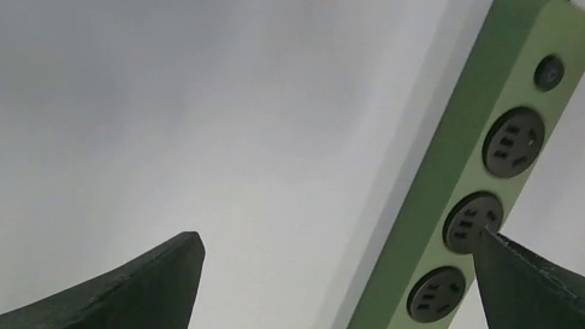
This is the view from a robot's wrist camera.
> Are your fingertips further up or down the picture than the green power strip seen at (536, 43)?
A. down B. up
A
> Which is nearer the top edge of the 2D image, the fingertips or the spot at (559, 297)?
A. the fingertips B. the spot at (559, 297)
A
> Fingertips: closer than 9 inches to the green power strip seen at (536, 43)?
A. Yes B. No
A
